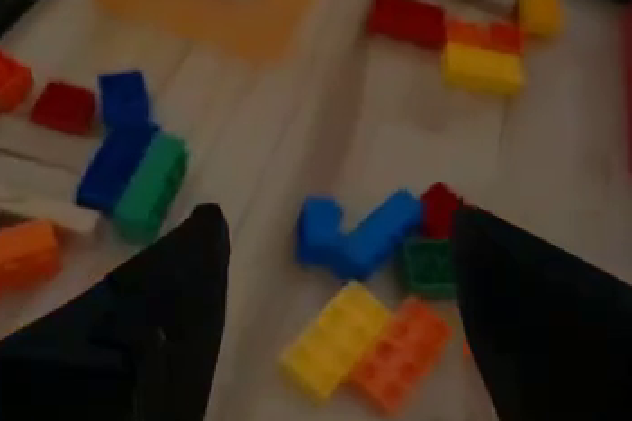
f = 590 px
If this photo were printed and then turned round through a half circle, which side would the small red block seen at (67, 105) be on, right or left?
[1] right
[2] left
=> 1
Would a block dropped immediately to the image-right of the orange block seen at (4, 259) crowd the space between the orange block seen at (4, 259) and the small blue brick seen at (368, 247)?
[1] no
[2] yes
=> 2
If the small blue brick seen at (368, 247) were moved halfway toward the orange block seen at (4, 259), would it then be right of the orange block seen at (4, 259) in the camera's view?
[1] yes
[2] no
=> 1
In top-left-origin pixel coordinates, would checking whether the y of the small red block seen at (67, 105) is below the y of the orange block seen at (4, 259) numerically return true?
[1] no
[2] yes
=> 2
